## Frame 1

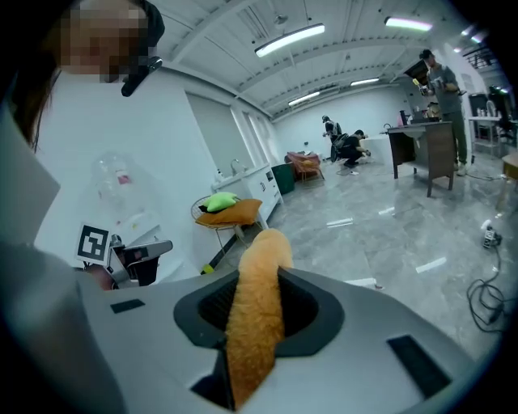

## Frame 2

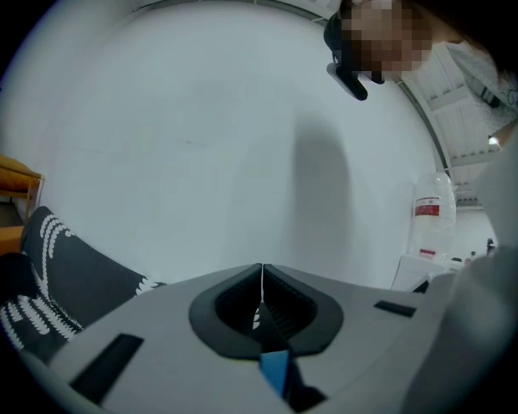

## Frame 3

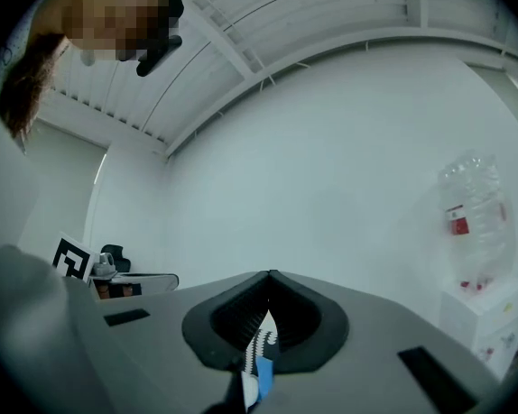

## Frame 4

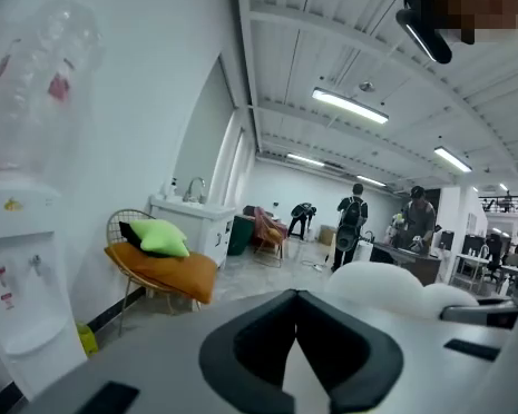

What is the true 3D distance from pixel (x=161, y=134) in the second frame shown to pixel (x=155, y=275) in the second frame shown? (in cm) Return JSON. {"answer_cm": 38}
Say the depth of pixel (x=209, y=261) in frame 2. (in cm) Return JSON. {"answer_cm": 29}
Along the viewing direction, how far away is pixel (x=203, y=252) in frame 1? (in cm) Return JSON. {"answer_cm": 116}
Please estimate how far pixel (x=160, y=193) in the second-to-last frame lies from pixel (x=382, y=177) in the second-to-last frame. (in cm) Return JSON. {"answer_cm": 250}
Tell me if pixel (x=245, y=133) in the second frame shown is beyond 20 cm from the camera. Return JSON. {"answer": true}
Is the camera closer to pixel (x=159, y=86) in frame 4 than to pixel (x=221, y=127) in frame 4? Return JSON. {"answer": true}
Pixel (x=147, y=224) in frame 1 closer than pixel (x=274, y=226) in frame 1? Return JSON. {"answer": true}
